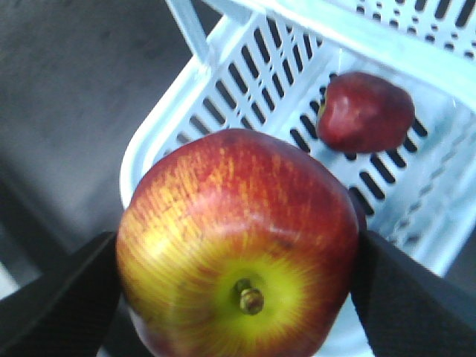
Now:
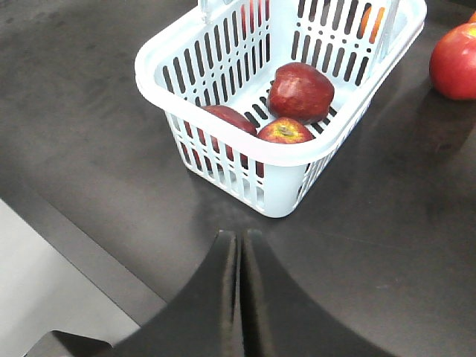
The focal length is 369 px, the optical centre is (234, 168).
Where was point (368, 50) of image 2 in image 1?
[473, 44]
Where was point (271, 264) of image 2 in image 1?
on the gripper
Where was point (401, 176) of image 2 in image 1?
out of view
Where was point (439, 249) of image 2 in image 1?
out of view
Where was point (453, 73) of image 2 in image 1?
out of view
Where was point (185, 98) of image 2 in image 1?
hidden
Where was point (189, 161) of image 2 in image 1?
hidden
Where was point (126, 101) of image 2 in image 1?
hidden
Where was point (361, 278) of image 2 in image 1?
out of view
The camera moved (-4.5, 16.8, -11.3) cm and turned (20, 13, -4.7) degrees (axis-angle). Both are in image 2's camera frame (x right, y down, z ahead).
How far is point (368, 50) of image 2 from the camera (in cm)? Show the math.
In image 1: (473, 44)
Lens distortion: small
Corrected for the turn = (473, 44) rotated by (-20, -13, 4.7) degrees = (363, 197)
Disparity in y = 197 - 50 = 147 px
Pixels from centre = 197 - 168 = 29 px
Depth = (focal length * move down - pixels from centre * move ahead) / disparity = (369 * 16.8 - 29 * (-11.3)) / 147 = (6199.2 - (-327.7)) / 147 = 6526.9 / 147 = 44.4 cm
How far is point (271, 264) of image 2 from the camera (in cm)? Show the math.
In image 1: it moves with the camera, so can't triangulate
Depth ≈ 9.4 cm
